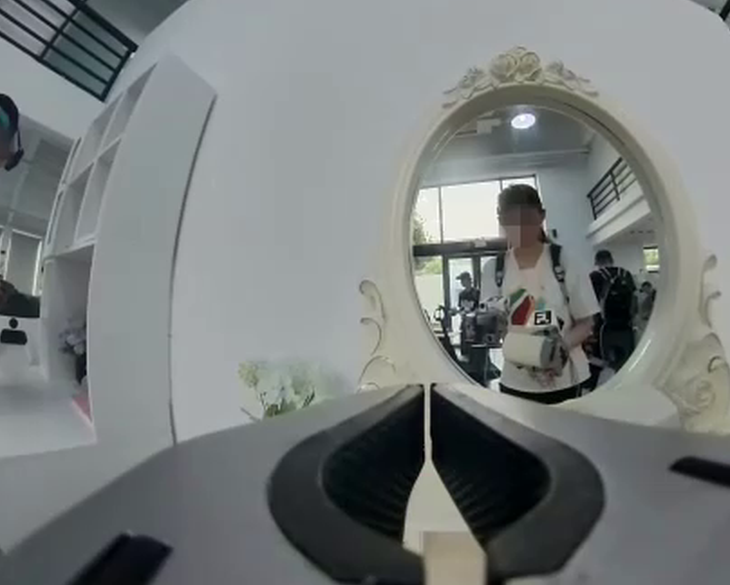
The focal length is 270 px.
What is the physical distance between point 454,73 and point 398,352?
56.1 centimetres

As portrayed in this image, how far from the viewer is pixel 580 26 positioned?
0.970ft

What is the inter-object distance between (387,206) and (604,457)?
44.9 centimetres

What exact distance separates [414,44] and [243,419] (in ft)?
3.189

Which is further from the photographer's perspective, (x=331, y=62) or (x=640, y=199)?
(x=331, y=62)

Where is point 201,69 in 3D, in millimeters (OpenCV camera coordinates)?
(-823, -979, 956)

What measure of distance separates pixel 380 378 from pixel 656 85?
30.41 inches

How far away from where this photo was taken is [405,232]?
44.2 centimetres

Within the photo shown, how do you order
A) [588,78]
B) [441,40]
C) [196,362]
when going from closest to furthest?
1. [588,78]
2. [441,40]
3. [196,362]

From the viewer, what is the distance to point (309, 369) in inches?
17.67

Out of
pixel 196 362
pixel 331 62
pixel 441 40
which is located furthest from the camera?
pixel 196 362

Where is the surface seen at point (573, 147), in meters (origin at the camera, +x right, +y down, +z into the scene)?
(0.383, -0.265, 0.362)

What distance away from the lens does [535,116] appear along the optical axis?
384 millimetres

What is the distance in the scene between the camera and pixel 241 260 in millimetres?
646

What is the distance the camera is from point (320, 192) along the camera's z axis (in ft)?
1.801

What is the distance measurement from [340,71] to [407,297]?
1.975ft

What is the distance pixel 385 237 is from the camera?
449 mm

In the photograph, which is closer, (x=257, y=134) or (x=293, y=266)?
(x=293, y=266)

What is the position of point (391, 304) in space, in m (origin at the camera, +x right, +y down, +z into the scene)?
(0.041, 0.019, 0.440)

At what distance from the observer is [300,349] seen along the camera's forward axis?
54.3cm

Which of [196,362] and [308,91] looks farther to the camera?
[196,362]

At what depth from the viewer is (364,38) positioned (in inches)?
21.49

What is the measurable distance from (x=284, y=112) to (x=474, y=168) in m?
0.533
